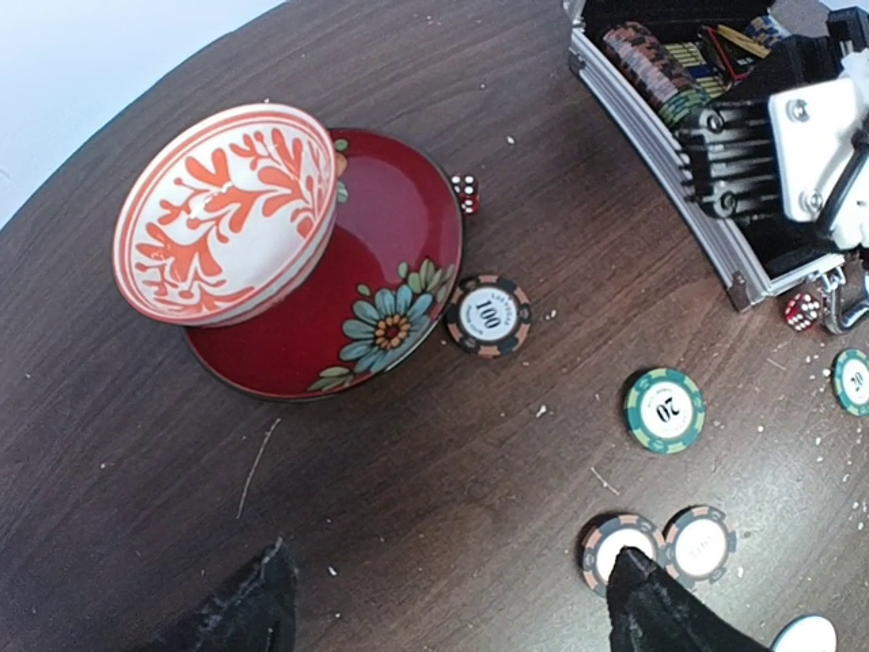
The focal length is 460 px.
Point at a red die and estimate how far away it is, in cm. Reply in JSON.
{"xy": [466, 186], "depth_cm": 22.8}
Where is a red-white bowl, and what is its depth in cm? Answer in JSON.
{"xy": [227, 218], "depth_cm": 22.2}
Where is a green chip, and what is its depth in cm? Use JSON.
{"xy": [843, 383], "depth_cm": 19.1}
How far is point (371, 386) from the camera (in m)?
0.213
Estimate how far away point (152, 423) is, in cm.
21.3
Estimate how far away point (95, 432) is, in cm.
21.3
